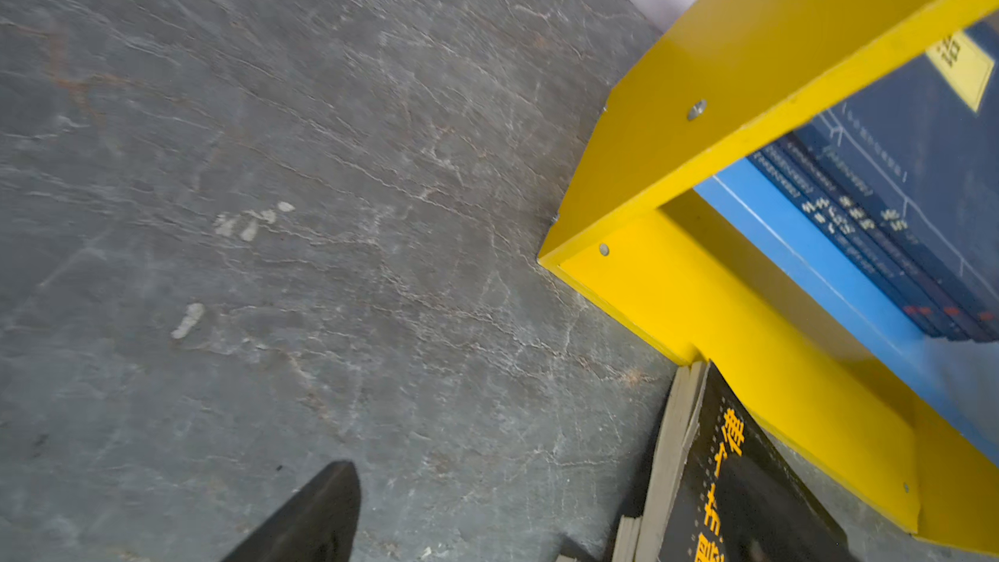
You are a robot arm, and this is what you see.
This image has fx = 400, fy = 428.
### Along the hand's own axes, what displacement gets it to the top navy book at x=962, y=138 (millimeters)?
224 mm to the right; 47 mm up; 145 mm forward

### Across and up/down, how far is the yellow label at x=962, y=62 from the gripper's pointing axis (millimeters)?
229 mm to the right; 80 mm up

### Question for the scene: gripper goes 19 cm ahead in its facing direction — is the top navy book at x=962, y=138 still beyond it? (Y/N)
N

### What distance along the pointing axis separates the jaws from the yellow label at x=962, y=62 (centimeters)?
about 16.6 cm

